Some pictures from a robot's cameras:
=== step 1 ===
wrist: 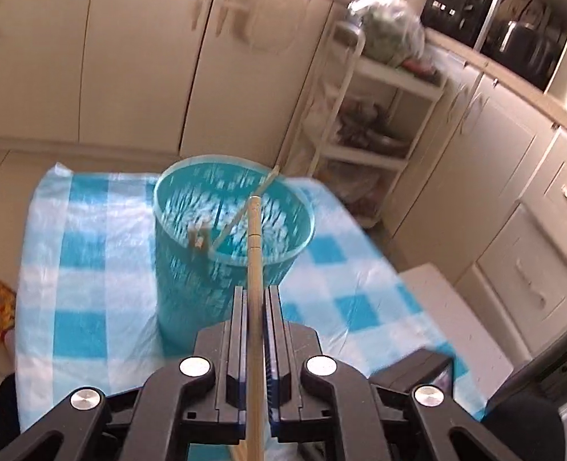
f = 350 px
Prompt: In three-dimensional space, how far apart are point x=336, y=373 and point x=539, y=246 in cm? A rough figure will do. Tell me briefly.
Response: My estimate is 88 centimeters.

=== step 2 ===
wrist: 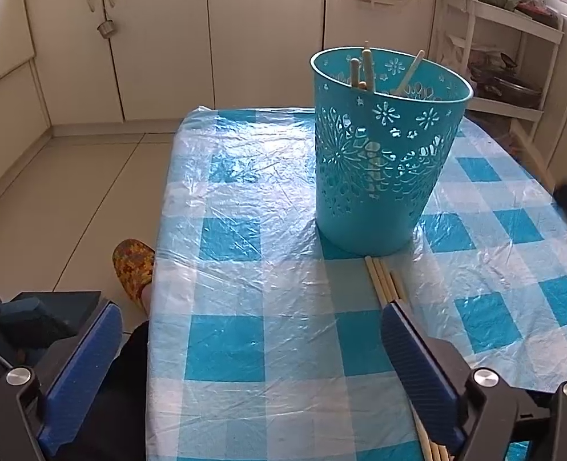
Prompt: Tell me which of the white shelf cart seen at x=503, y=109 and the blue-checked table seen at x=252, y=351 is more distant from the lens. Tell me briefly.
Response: The white shelf cart is the farther one.

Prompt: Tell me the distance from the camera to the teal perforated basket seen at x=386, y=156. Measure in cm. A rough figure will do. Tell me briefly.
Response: 24 centimeters, roughly.

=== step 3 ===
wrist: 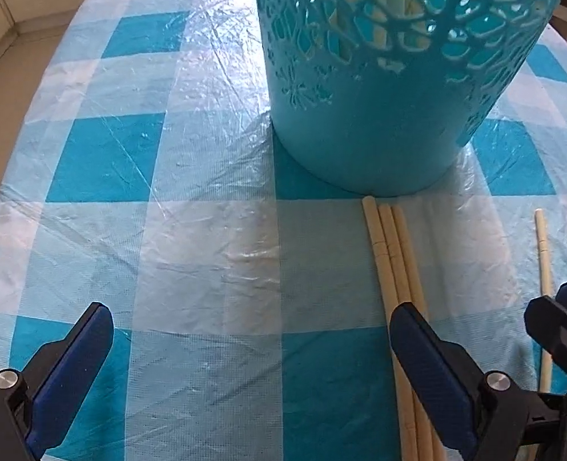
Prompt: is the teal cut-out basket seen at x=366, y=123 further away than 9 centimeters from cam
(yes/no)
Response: Yes

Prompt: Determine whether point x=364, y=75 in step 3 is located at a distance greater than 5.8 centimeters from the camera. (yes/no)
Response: Yes

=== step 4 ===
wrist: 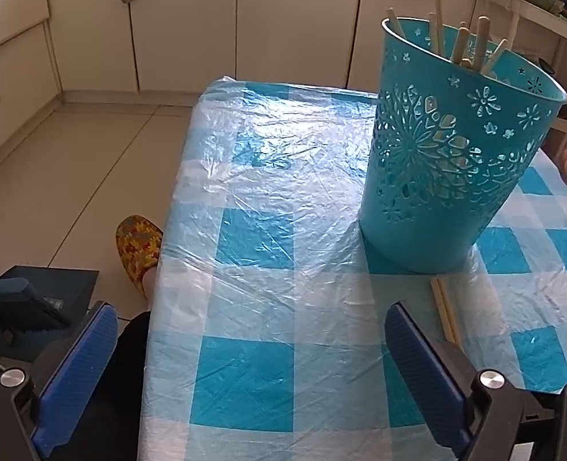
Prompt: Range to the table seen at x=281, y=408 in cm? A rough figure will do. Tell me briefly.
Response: Roughly 18 centimeters from the viewpoint.

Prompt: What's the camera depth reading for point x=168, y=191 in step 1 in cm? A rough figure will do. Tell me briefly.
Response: Maybe 28 centimeters.

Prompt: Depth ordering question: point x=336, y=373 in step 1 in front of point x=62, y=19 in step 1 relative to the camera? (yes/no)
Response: Yes

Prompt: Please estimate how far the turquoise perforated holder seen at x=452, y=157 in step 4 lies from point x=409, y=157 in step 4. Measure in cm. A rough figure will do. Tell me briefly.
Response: It's about 3 centimeters.

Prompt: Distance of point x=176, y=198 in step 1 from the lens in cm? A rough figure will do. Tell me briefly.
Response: 30 centimeters from the camera.

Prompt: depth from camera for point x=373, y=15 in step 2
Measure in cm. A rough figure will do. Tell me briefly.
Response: Approximately 94 centimeters.

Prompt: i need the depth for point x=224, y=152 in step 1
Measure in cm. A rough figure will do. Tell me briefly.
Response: I'd estimate 126 centimeters.

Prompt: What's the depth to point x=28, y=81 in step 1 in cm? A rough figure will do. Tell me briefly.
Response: I'd estimate 85 centimeters.

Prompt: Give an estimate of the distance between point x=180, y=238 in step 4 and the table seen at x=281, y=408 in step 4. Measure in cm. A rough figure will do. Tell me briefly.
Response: It comes to 14 centimeters.

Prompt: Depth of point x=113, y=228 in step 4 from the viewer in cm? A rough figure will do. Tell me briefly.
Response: I'd estimate 81 centimeters.

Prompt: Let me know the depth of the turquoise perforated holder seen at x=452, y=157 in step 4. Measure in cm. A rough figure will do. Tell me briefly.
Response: Looks like 18 centimeters.

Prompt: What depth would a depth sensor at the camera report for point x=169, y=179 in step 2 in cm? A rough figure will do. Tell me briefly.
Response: Depth: 39 centimeters.

